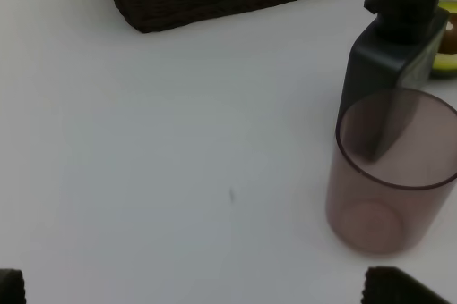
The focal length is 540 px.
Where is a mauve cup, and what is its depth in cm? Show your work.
Location: (395, 168)
Edge pixels: (384, 252), (406, 89)
Apparent size = √((406 - 384)² + (252 - 89)²) = 164 px
True size ≈ 10.4 cm
Distance from the camera = focal length × true size / apparent size = 540 × 10.4 / 164 = 34.2 cm
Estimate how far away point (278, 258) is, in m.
0.366
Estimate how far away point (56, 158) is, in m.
0.428
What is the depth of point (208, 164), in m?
0.415
